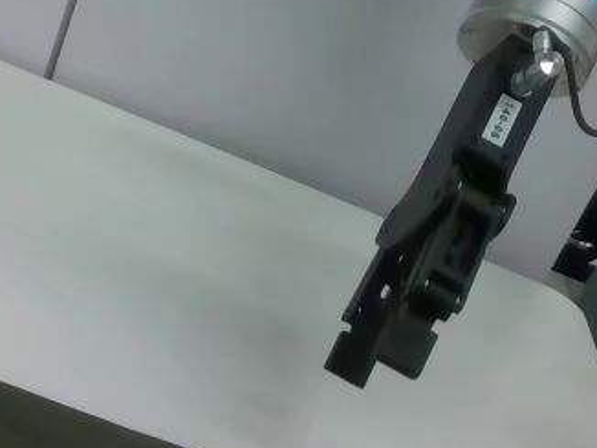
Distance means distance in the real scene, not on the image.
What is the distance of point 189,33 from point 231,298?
245 millimetres

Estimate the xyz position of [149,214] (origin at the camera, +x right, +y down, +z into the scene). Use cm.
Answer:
(-8.8, -0.5, 65.1)

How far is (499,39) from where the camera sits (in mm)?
458

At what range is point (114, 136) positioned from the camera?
734 millimetres

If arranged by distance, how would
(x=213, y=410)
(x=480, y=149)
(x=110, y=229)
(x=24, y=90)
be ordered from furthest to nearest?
(x=24, y=90) → (x=110, y=229) → (x=213, y=410) → (x=480, y=149)

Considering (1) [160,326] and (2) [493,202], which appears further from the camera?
(1) [160,326]

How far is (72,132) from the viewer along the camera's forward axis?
71.3cm

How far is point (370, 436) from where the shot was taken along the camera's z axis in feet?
1.756

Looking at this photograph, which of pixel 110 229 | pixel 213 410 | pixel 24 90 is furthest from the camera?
pixel 24 90

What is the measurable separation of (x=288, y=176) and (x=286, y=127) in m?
0.037

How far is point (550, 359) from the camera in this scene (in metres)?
0.694

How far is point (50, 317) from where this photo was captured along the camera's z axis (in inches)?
20.21

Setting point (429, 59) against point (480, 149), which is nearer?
point (480, 149)

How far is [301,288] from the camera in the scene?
2.114ft

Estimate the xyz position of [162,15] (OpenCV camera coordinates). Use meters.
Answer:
(-0.094, -0.145, 0.764)

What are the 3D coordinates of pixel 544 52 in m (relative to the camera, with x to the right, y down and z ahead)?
(0.094, -0.067, 0.438)

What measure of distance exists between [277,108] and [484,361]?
239mm

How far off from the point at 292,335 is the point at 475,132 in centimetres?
19.7

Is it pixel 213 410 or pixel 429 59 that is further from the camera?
pixel 429 59

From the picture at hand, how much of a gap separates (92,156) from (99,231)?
0.328ft

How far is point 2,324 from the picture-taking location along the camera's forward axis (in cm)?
49.4

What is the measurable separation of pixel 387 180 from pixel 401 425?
27.9 centimetres

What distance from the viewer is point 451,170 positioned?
429 millimetres
